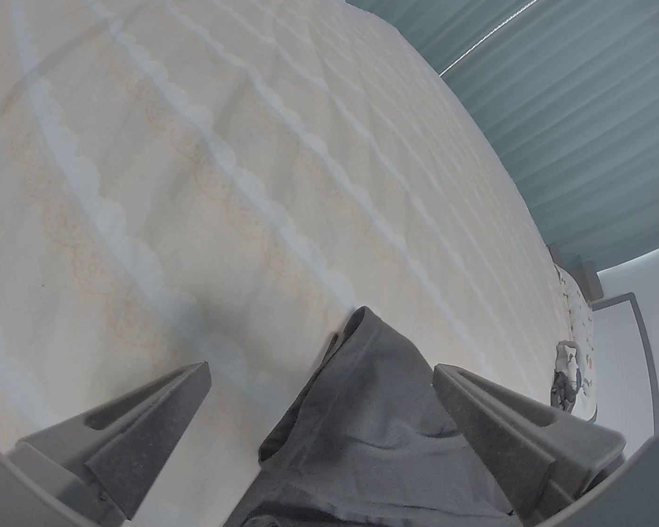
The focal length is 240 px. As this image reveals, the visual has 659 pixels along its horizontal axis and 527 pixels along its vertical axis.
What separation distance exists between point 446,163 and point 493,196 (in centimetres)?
25.9

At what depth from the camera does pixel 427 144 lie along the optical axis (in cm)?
33.9

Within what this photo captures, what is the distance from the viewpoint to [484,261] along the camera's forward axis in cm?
32.7

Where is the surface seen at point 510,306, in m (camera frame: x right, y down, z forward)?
(0.304, 0.075, 0.353)

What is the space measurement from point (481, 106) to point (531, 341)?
4.288ft

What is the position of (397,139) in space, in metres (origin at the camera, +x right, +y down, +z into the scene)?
(0.087, -0.155, 0.278)

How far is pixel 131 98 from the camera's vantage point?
0.10 m

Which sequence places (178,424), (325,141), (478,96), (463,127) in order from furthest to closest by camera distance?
(478,96) → (463,127) → (325,141) → (178,424)

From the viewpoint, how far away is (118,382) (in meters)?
0.07

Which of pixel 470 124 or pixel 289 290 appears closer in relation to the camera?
pixel 289 290

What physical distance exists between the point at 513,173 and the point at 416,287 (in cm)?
155.3

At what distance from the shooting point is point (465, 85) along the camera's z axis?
1039mm

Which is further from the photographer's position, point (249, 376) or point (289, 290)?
point (289, 290)

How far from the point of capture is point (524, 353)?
1.147 feet

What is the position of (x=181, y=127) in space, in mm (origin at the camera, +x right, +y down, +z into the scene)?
(-88, -80, 117)

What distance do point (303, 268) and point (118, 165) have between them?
0.12m

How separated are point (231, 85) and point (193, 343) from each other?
7.16 inches

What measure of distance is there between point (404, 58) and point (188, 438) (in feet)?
2.81

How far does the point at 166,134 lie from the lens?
0.11 metres

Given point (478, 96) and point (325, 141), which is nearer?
point (325, 141)

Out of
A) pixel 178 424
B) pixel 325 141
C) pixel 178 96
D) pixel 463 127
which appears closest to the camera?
pixel 178 424

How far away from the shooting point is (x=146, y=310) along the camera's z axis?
88 mm

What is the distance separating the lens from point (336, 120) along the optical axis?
211mm
